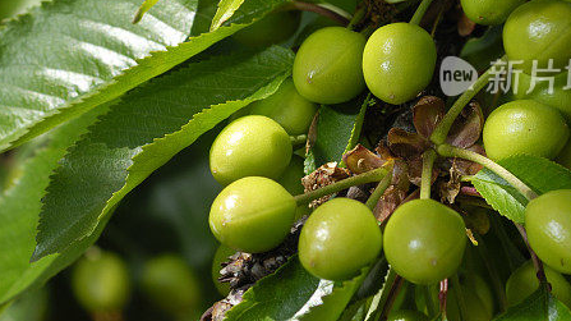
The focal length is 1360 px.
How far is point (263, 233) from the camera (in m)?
0.202
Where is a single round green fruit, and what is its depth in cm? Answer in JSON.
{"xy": [252, 215], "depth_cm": 20.0}
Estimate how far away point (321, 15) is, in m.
0.234
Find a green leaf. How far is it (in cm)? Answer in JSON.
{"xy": [79, 58], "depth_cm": 23.5}
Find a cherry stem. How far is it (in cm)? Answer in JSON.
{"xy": [349, 183], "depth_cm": 20.4}
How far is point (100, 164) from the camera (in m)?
0.218
